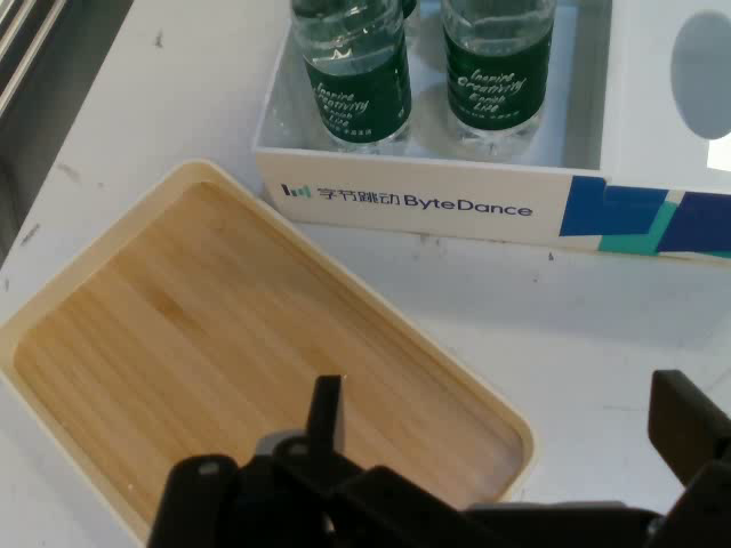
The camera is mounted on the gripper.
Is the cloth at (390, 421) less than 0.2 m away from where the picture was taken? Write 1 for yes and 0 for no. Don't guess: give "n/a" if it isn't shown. n/a
